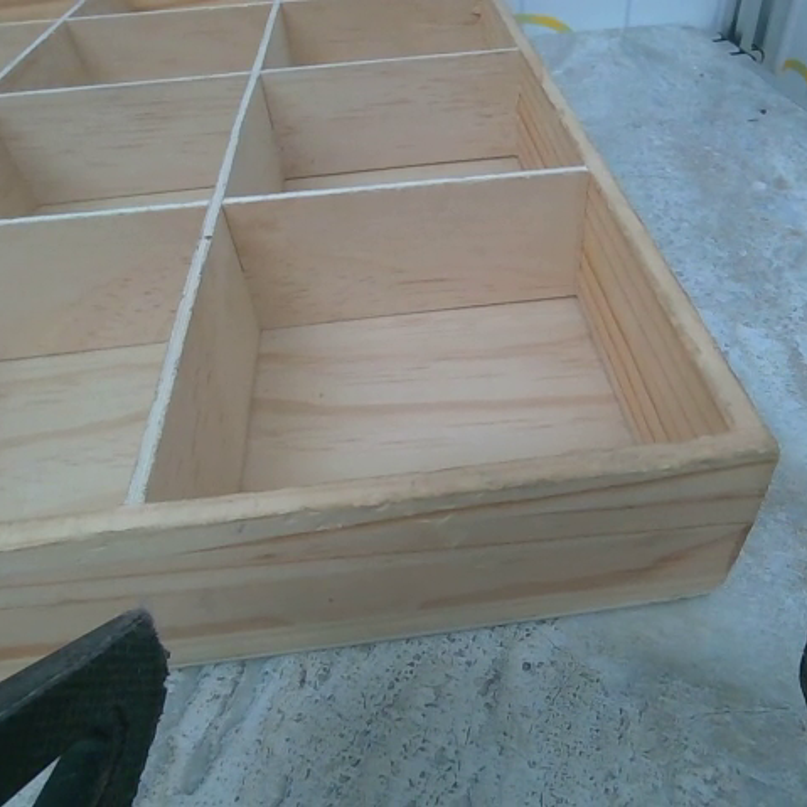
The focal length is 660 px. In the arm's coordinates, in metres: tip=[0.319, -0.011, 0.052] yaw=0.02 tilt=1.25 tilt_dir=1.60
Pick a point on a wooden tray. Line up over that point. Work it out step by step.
Wooden tray: pixel (317, 352)
Going straight down, the gripper lands at: (491, 757)
Offset right in the image ~ -0.054 m
Offset up in the image ~ 0.117 m
Image right, in the arm's axes = (cos(yaw), sin(yaw)) = (cos(0.02), sin(0.02)) = (1.000, 0.020)
Image up, in the arm's axes = (-sin(yaw), cos(yaw)) = (-0.020, 1.000)
Move = offset right * image right + offset up * image up = -0.054 * (1.000, 0.020) + 0.117 * (-0.020, 1.000) = (-0.056, 0.116) m
Goal = tip + move = (0.319, -0.011) + (-0.056, 0.116) = (0.263, 0.105) m
Distance to move = sqrt((-0.056)**2 + 0.116**2) = 0.129 m
Already lined up (within 0.02 m)? 0.129 >= 0.02, so no
